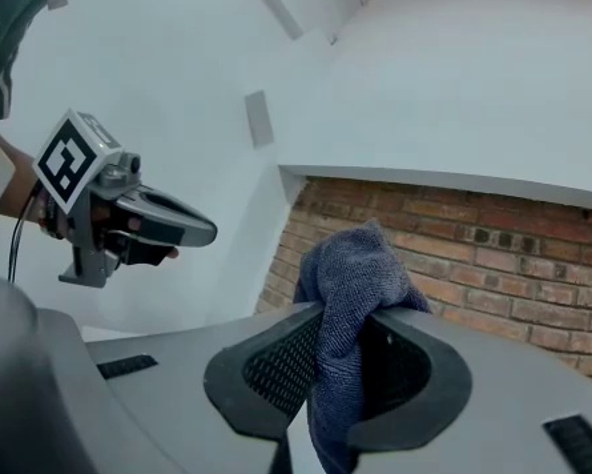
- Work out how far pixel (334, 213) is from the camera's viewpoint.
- About 29.6in
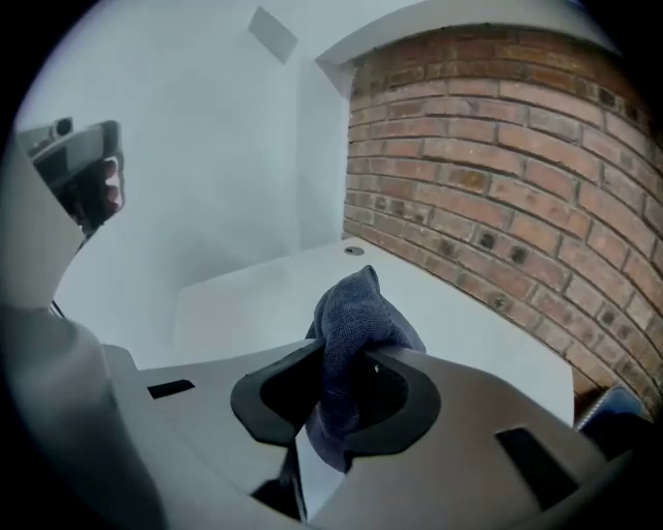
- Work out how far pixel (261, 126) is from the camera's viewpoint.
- About 14.4in
